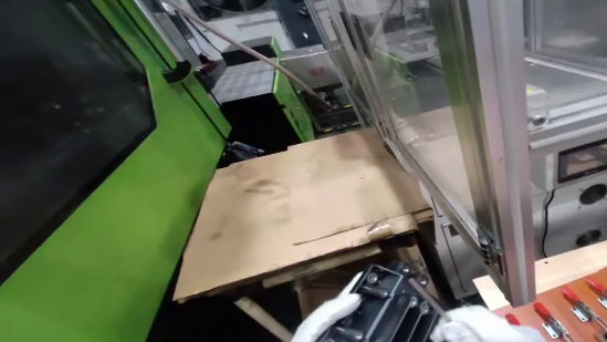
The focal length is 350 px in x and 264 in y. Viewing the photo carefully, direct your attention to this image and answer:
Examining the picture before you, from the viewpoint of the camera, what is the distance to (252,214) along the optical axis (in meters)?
0.874

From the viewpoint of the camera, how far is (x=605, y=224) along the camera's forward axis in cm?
103.7

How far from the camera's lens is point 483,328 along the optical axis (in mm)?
233

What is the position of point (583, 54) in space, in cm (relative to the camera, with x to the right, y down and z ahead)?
(86.7, -49.0, 87.2)

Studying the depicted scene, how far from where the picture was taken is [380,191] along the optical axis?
760mm

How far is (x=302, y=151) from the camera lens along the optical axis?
1071 mm

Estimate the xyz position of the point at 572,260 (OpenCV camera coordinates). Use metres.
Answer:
(0.641, 0.298, 0.719)

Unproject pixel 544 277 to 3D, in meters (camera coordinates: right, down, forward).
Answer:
(0.536, 0.329, 0.690)

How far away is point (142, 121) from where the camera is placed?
103.2cm

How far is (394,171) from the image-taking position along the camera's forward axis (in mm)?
817

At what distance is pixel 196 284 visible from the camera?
0.739 meters

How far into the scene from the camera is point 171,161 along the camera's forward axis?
3.174 feet
